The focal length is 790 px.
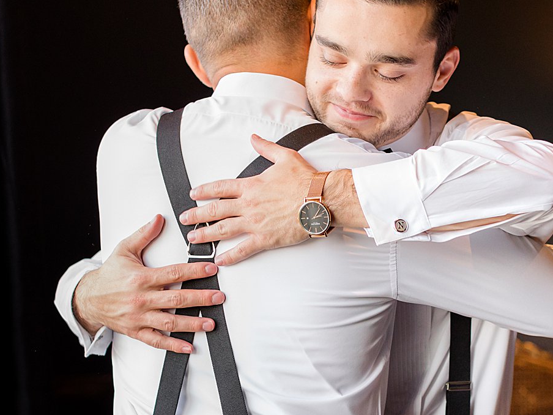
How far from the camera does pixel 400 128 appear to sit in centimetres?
95

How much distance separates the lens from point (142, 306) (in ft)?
3.09

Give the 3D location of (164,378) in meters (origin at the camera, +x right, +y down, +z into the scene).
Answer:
(-0.13, 0.20, 0.94)

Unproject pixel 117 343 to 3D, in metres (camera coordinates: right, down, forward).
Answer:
(-0.21, 0.18, 1.04)

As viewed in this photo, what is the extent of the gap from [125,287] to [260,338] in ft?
0.61

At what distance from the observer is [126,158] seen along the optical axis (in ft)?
3.11

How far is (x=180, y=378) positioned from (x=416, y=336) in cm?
30

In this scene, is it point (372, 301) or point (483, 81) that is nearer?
point (372, 301)

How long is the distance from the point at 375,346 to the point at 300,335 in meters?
0.09

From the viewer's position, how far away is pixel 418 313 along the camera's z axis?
1006 mm

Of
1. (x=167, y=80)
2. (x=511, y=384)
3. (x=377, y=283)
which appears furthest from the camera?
(x=167, y=80)

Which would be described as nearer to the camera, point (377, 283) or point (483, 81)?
point (377, 283)

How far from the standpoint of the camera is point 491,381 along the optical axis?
1.02 meters

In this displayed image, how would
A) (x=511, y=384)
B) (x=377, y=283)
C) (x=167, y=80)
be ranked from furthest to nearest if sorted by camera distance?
1. (x=167, y=80)
2. (x=511, y=384)
3. (x=377, y=283)

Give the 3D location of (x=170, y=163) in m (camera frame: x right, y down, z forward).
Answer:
(-0.12, -0.05, 0.91)

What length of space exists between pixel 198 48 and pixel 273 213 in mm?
285

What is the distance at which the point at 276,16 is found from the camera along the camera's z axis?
38.7 inches

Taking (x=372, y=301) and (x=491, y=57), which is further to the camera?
(x=491, y=57)

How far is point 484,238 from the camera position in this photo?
2.79ft

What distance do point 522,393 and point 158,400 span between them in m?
1.49

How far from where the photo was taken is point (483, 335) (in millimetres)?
1014

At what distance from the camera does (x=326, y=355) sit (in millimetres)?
880

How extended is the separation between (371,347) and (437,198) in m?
0.21
